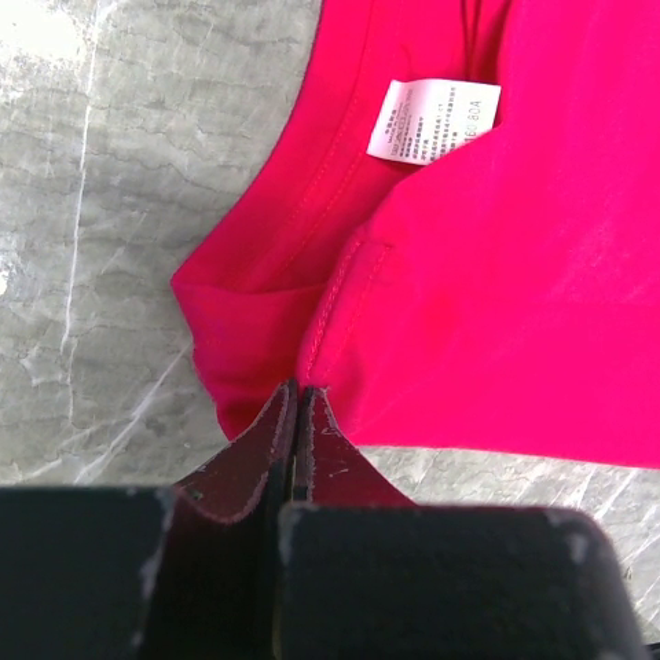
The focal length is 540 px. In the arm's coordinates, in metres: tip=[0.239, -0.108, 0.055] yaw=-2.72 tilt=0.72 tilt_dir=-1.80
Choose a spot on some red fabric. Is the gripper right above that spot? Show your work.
Red fabric: at (549, 292)
Going straight down, the gripper lands at: (262, 359)
Error right in the picture: about 0.132 m
Error up in the picture: about 0.008 m
Picture right, in the arm's axes = (cos(yaw), sin(yaw)) = (cos(-2.72), sin(-2.72)) = (-0.912, -0.409)
Picture up, in the arm's axes = (-sin(yaw), cos(yaw)) = (0.409, -0.912)
Move = error right * picture right + error up * picture up = 0.132 * (-0.912, -0.409) + 0.008 * (0.409, -0.912) = (-0.117, -0.061) m
Goal = tip + move = (0.239, -0.108) + (-0.117, -0.061) = (0.122, -0.169) m
Distance to move = sqrt((-0.117)^2 + (-0.061)^2) = 0.132 m
Lined up (within 0.02 m)? 0.132 >= 0.02, so no
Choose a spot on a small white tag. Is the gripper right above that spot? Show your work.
Small white tag: at (432, 116)
Going straight down, the gripper lands at: (262, 359)
Error right in the picture: about 0.057 m
Error up in the picture: about 0.075 m
Picture right, in the arm's axes = (cos(yaw), sin(yaw)) = (cos(-2.72), sin(-2.72)) = (-0.912, -0.409)
Picture up, in the arm's axes = (-sin(yaw), cos(yaw)) = (0.409, -0.912)
Move = error right * picture right + error up * picture up = 0.057 * (-0.912, -0.409) + 0.075 * (0.409, -0.912) = (-0.021, -0.092) m
Goal = tip + move = (0.239, -0.108) + (-0.021, -0.092) = (0.218, -0.200) m
Distance to move = sqrt((-0.021)^2 + (-0.092)^2) = 0.094 m
Lined up (within 0.02 m)? 0.094 >= 0.02, so no
